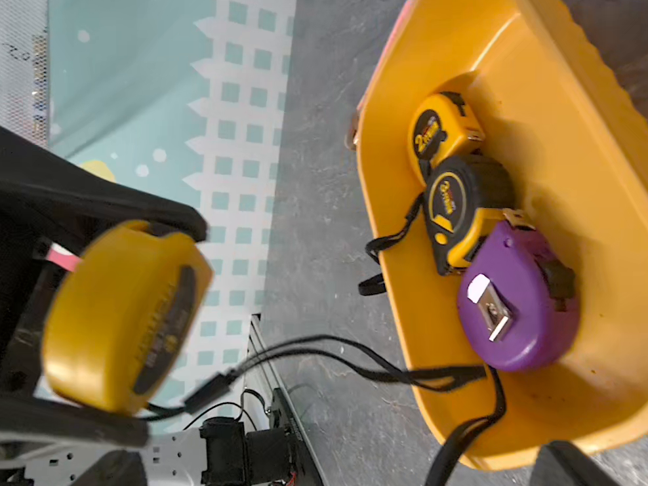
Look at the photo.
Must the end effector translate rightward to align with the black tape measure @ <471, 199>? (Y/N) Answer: Y
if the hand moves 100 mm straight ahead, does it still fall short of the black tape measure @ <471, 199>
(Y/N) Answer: Y
